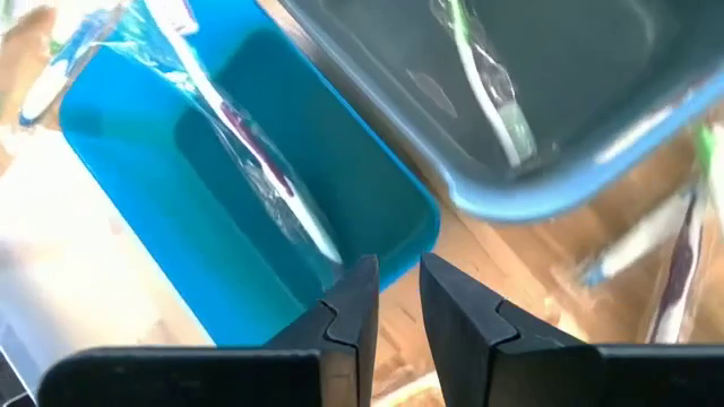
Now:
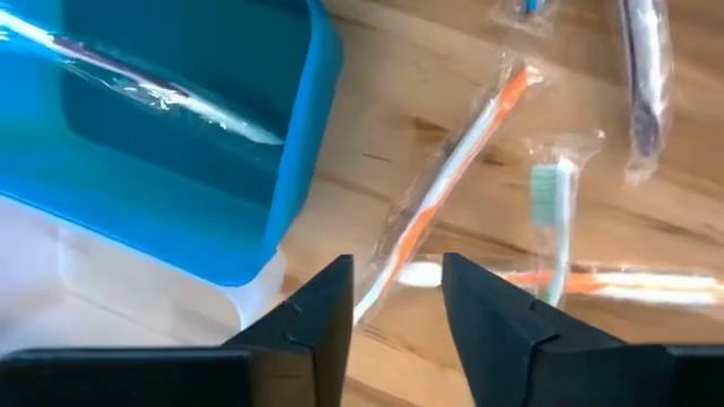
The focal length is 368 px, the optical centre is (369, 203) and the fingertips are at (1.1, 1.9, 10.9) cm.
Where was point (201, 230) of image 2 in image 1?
[243, 306]
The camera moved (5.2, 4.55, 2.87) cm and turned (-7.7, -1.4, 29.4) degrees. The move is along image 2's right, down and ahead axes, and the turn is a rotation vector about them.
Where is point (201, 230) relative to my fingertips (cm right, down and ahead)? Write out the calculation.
Same point in image 1: (243, 306)
Lens distortion: small
Corrected for the turn = (243, 306) rotated by (7.7, 1.4, -29.4) degrees = (309, 300)
Parallax in x = 309 - 201 = 108 px
Pixels from centre = 309 - 369 = -60 px
Depth = (focal length * move right - pixels from centre * move ahead) / parallax = (368 * 5.2 - (-60) * 2.87) / 108 = (1913.6 - (-172.2)) / 108 = 2085.8 / 108 = 19.3 cm
Right of the camera = (x - centre x) * depth / focal length = (201 - 369) * 19.3 / 368 = -8.8 cm
Down from the camera = (y - centre y) * depth / focal length = (230 - 203) * 19.3 / 368 = 1.4 cm
From the fingertips = (right, down, depth) - fingertips = (-8.8, 1.4, 19.3) - (1.1, 1.9, 10.9) = (-9.9, -0.5, 8.4) cm
Would closing now pinch that exact spot? no
